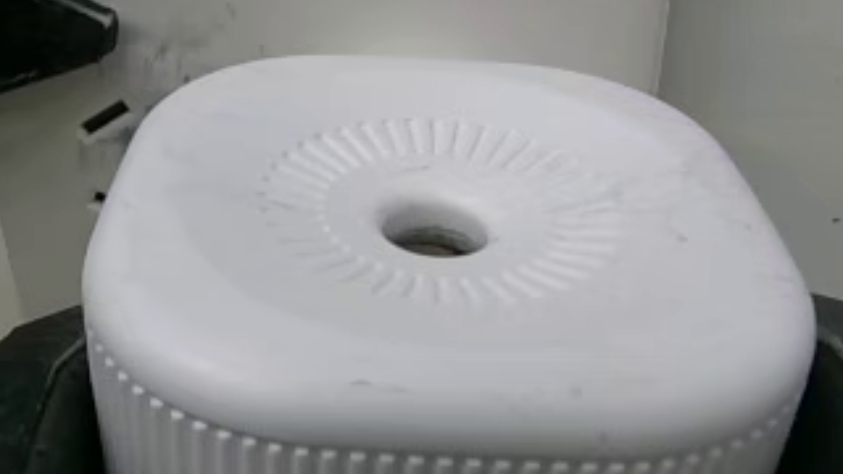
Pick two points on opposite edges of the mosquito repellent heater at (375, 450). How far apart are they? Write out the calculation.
Real span ≈ 4.9 cm
Opposite edges: (104, 450), (781, 450)
Apparent span = 781 - 104 = 677 px
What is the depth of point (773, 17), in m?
0.135
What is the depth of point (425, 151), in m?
0.095
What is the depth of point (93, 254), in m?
0.079
